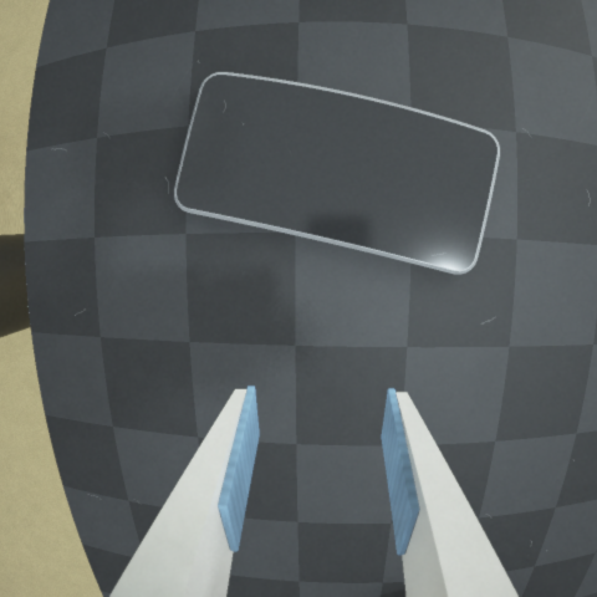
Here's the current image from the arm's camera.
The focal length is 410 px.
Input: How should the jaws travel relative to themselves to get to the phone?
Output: right 0.2 inches; up 1.3 inches; forward 4.6 inches
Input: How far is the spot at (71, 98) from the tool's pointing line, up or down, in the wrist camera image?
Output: up 3.2 inches
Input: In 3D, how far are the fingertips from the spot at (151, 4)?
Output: 8.9 inches
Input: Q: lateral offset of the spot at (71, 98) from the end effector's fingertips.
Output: left 5.6 inches
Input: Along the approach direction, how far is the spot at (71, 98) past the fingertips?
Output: 5.7 inches
